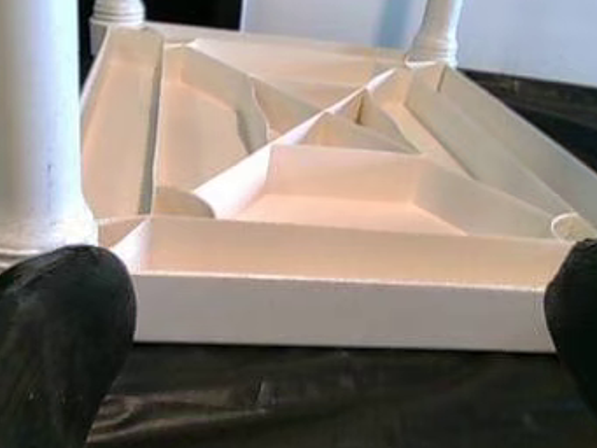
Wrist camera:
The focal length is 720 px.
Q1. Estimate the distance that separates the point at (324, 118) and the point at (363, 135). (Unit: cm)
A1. 3.5 cm

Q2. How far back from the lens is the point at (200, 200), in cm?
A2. 35.9 cm

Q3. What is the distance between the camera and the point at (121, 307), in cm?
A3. 10.0 cm

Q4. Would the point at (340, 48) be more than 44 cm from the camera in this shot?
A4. Yes

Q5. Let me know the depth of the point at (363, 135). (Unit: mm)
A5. 505 mm

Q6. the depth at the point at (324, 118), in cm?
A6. 52.3 cm

